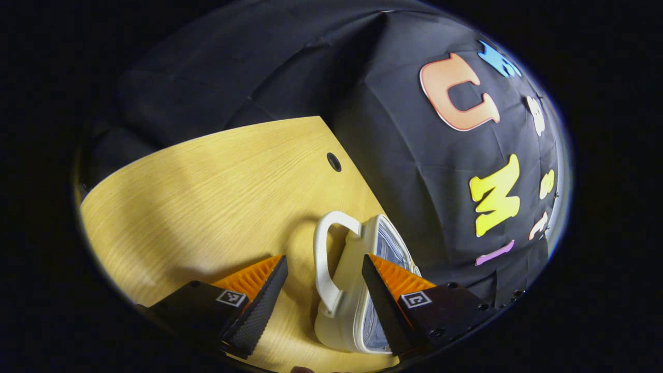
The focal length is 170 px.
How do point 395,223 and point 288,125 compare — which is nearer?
point 288,125

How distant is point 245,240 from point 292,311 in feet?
0.287

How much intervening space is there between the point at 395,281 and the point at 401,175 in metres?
0.431

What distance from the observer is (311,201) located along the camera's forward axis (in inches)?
8.83

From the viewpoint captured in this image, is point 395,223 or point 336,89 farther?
point 395,223

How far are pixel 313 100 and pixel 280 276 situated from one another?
0.479 m

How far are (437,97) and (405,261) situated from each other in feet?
1.602

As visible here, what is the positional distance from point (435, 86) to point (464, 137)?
0.626ft

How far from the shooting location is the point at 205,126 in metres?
0.404

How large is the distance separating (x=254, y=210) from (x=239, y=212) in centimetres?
1.8

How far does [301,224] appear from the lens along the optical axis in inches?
7.32

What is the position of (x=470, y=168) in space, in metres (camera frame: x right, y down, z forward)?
(0.457, -0.078, 0.390)

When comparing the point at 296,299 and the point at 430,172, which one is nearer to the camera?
the point at 296,299

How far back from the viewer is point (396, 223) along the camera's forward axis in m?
0.556

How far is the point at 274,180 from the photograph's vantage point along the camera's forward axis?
0.181 meters

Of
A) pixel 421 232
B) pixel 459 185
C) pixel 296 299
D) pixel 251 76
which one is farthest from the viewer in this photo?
pixel 421 232

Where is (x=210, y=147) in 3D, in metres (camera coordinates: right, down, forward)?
(-0.113, -0.045, 0.123)

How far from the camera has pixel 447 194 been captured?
1.478ft

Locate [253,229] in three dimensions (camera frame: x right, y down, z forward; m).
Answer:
(-0.066, 0.039, 0.130)

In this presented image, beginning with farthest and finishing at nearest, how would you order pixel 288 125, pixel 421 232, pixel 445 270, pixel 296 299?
1. pixel 445 270
2. pixel 421 232
3. pixel 288 125
4. pixel 296 299

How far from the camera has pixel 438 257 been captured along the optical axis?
23.46 inches

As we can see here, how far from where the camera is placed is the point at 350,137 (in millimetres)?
445

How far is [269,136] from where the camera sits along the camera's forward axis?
0.685 ft
